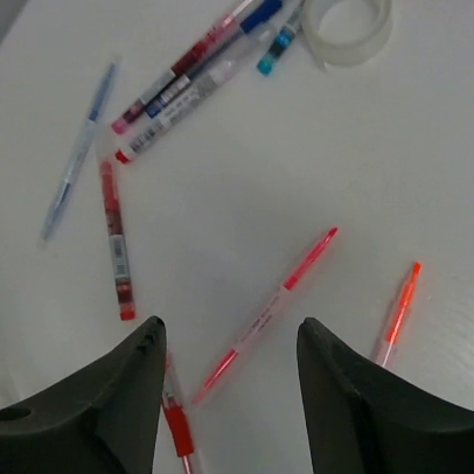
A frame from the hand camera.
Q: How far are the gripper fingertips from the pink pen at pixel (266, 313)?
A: approx 12.9 cm
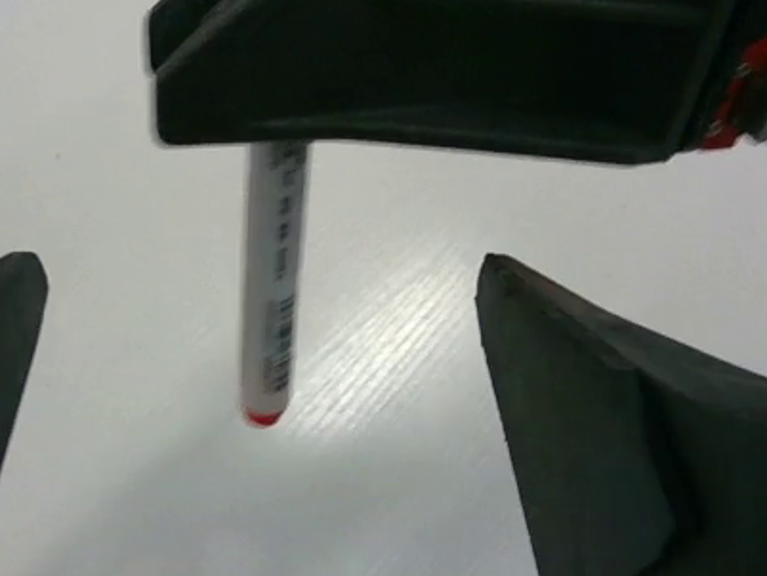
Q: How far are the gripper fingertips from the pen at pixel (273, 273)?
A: approx 0.7 cm
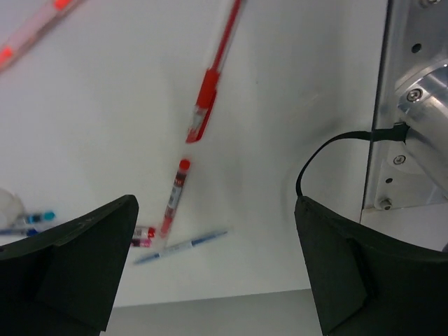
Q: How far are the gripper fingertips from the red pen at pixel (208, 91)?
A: approx 9.5 cm
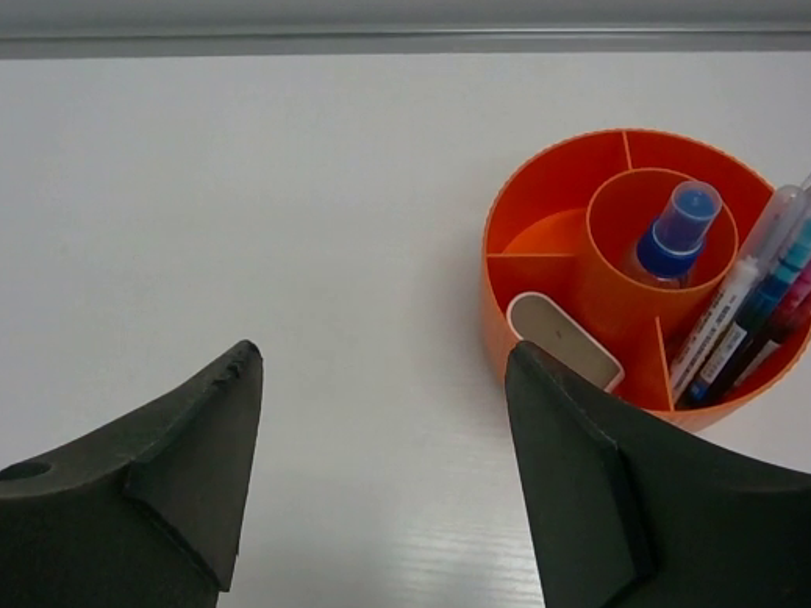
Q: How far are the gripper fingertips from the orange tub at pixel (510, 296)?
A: approx 17.2 cm
